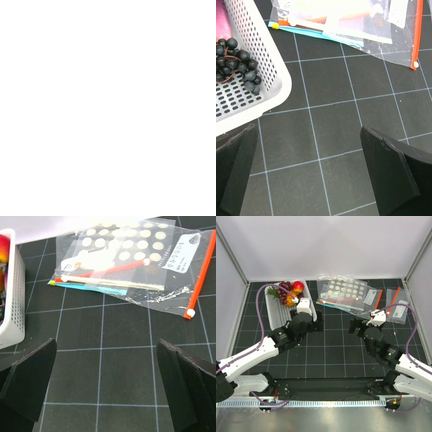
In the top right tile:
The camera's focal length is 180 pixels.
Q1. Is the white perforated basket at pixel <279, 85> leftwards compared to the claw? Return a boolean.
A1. True

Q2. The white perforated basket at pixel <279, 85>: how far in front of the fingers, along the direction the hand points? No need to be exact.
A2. 0.13 metres.

